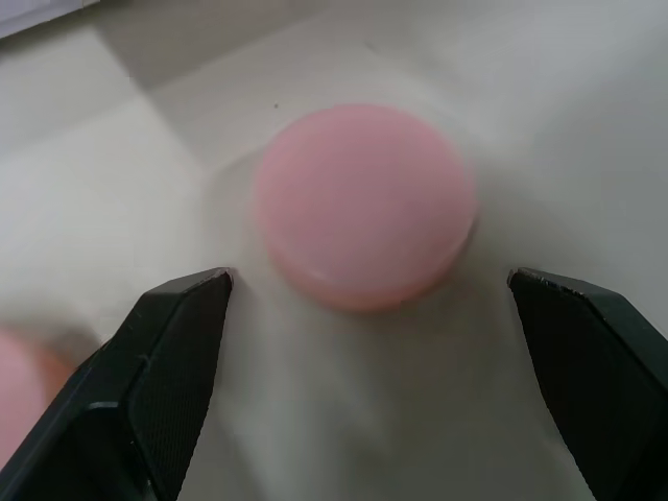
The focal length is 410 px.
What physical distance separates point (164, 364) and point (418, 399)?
5.6 cm

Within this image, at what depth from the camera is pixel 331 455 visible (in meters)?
0.087

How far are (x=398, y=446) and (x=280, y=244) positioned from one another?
0.170 feet

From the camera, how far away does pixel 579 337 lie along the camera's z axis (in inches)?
2.80

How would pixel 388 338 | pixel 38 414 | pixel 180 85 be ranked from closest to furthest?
pixel 38 414 → pixel 388 338 → pixel 180 85

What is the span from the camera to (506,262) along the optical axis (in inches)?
4.10

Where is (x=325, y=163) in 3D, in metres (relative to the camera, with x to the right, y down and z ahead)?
(-0.003, -0.021, 0.104)

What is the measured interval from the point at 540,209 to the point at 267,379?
0.085 m

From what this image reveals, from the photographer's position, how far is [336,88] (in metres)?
0.133

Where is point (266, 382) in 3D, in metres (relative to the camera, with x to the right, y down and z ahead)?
(-0.016, 0.031, 0.093)

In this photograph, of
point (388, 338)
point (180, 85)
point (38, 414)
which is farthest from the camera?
point (180, 85)

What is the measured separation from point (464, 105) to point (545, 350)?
8.3 centimetres

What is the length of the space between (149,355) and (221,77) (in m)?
0.105

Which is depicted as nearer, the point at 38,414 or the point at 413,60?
the point at 38,414

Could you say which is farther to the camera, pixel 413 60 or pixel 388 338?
pixel 413 60

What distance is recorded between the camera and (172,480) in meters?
0.066

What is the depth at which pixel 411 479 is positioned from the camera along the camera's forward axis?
8.5 cm

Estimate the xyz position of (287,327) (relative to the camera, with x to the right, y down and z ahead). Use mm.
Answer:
(-11, 19, 98)

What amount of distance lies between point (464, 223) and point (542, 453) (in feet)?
0.168

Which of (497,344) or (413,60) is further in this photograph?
(413,60)

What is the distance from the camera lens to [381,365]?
95mm

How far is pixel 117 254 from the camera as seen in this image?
0.106 meters

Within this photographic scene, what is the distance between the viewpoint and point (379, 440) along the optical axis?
8.9 centimetres
